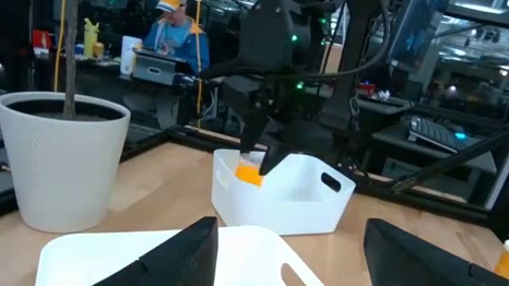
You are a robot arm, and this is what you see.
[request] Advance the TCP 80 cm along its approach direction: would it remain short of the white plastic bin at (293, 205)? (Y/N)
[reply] N
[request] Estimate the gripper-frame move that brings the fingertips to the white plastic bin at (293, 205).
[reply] 3.2 cm to the right, 14.6 cm down, 33.8 cm forward
